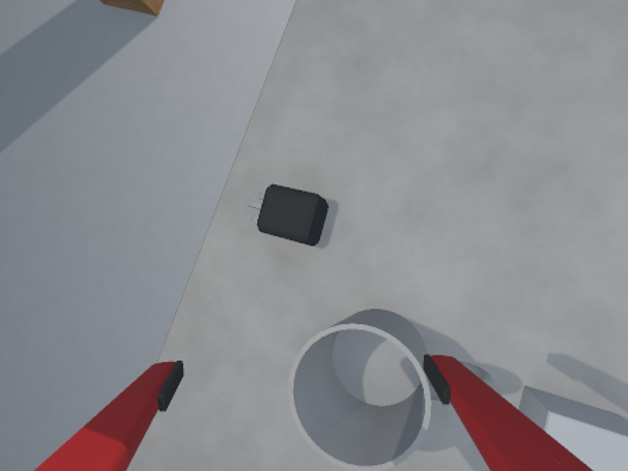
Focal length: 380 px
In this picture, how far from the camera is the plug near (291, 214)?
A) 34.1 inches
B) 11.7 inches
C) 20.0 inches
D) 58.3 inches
B
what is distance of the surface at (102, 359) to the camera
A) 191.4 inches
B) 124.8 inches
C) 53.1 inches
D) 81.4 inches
C
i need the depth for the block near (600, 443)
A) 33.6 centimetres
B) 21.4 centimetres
B
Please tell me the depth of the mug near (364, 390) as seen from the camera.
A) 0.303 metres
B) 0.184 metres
A
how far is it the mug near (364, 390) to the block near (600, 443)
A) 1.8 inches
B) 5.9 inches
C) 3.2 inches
B
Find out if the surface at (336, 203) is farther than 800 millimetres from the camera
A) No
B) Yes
A
